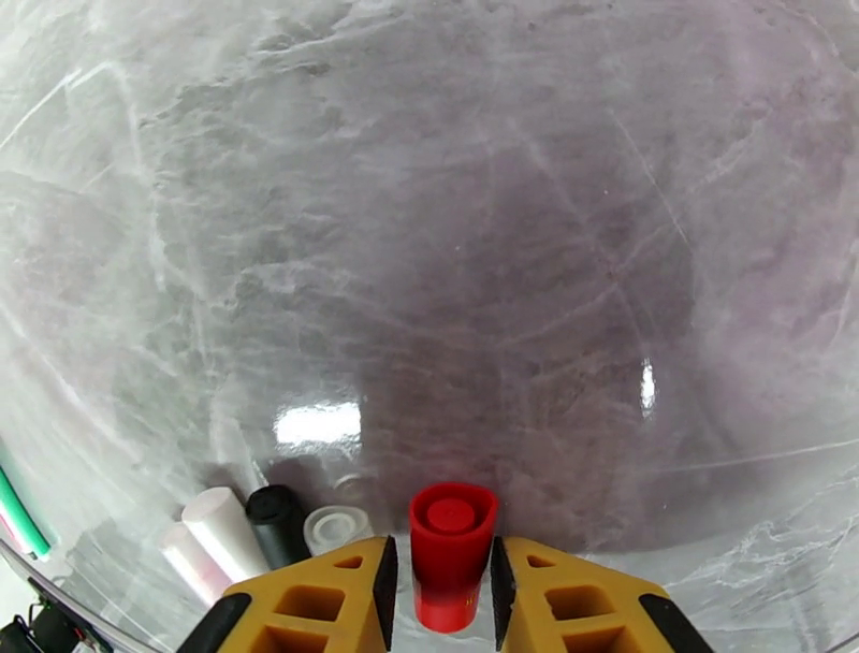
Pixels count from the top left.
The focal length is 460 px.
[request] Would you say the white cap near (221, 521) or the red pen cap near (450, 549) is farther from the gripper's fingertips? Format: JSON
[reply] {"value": "white cap"}
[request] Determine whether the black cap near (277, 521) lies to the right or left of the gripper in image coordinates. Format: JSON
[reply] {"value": "left"}
